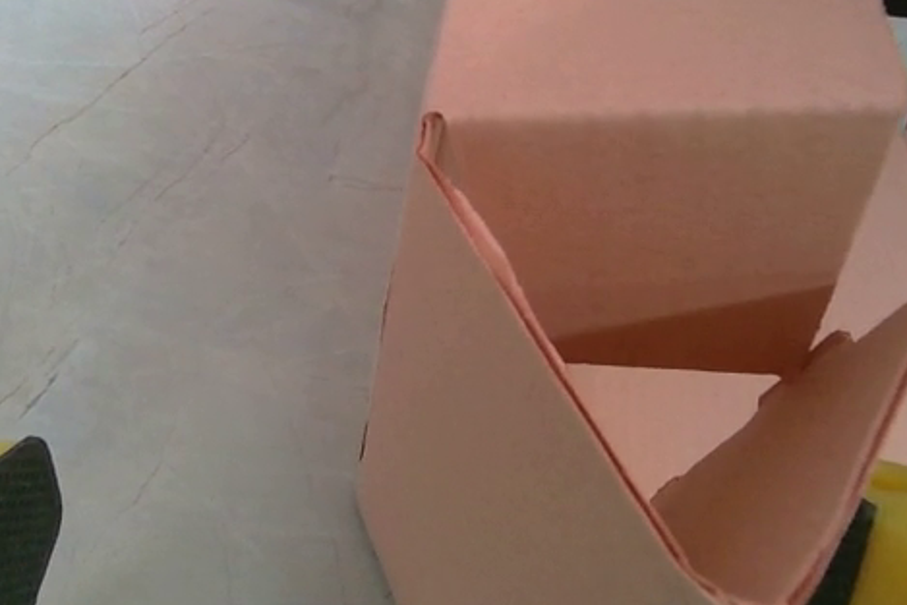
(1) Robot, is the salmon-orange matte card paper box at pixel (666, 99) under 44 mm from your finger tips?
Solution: no
